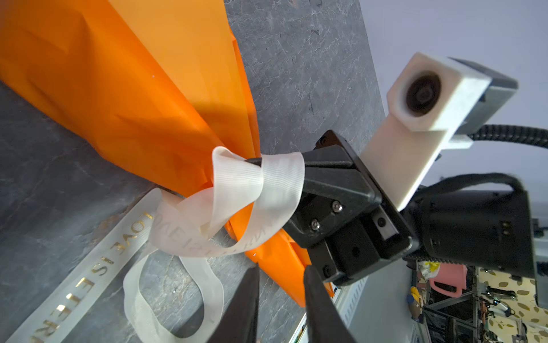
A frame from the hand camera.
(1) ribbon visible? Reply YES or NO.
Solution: YES
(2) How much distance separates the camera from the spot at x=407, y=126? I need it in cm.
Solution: 10.9 cm
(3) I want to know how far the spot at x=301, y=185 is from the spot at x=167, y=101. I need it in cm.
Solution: 8.9 cm
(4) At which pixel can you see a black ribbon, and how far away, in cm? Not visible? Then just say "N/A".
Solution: N/A
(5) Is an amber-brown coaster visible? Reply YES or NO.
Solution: NO
